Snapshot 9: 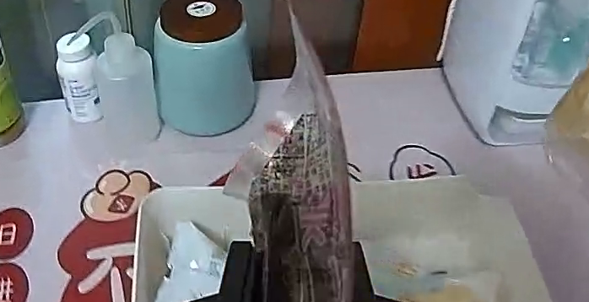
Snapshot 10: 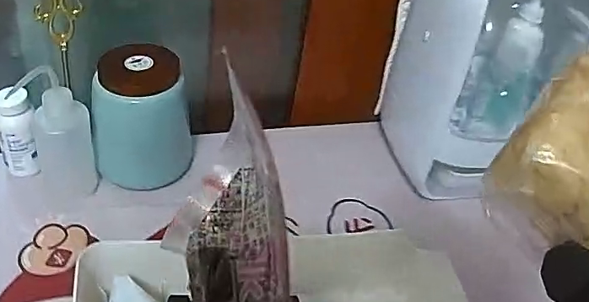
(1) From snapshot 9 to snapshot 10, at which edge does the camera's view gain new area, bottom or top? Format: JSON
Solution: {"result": "top"}
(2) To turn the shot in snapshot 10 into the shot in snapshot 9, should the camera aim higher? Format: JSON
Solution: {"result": "no"}
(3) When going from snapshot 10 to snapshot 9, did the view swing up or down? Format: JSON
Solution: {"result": "down"}
